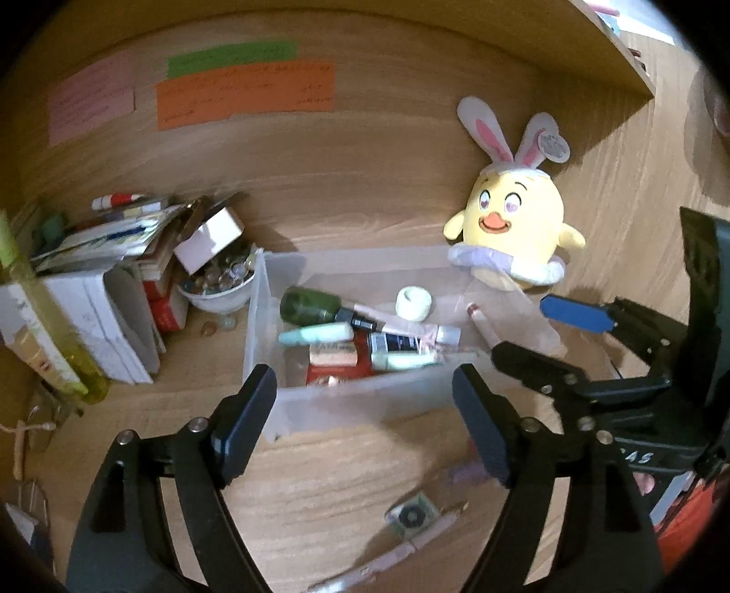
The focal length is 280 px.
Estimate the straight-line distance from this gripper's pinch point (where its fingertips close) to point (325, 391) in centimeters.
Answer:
4.6

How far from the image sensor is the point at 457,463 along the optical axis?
193 millimetres

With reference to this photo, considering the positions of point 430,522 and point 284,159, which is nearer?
point 430,522

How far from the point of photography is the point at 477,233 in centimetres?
34.9

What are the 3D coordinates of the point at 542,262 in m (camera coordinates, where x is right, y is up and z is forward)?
(0.227, 0.042, 0.304)

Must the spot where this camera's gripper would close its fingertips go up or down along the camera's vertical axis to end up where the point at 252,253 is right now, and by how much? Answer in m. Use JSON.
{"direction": "up", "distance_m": 0.082}

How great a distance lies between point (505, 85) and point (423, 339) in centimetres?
39.5

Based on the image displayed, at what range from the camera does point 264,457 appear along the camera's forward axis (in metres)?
0.19

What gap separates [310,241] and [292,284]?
0.334ft

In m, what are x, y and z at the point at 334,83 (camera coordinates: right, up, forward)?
(-0.034, 0.243, 0.254)

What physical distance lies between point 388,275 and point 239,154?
0.23 metres

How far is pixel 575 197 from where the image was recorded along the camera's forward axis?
0.997ft

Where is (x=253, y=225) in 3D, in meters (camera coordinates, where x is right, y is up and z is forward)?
(-0.141, 0.089, 0.331)

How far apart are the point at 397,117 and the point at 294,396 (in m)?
0.33

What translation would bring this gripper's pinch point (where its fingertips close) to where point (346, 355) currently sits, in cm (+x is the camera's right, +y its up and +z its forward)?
(-1.5, -1.6, 10.1)

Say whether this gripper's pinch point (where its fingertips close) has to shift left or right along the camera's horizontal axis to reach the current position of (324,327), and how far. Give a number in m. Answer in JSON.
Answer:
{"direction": "left", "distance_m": 0.035}

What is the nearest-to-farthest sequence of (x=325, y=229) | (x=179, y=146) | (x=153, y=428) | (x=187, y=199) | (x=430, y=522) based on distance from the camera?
(x=430, y=522) → (x=153, y=428) → (x=179, y=146) → (x=187, y=199) → (x=325, y=229)

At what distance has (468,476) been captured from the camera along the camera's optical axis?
169 millimetres

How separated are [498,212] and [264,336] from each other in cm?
30.6

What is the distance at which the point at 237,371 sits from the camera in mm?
250

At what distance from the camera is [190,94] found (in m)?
0.20

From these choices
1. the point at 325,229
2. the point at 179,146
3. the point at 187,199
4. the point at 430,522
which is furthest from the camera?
the point at 325,229

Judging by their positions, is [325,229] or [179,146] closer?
[179,146]

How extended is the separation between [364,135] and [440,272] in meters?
0.20

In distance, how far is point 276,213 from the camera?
0.33 meters

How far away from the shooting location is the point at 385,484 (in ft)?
0.59

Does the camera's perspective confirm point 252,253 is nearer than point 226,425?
No
